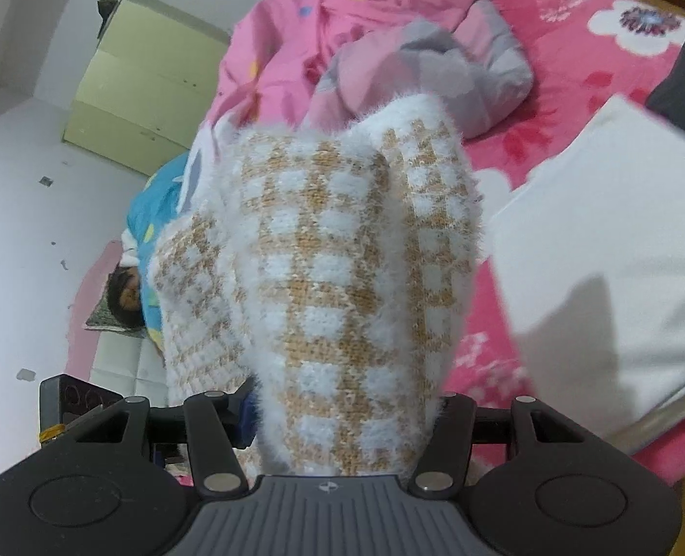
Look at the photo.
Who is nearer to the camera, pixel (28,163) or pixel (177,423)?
pixel (177,423)
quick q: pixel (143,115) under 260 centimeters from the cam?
yes
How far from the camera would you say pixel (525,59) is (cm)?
approximately 54.9 centimeters
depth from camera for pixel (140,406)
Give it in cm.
approximately 7.8 centimeters
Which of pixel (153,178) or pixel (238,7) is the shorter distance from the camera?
pixel (153,178)
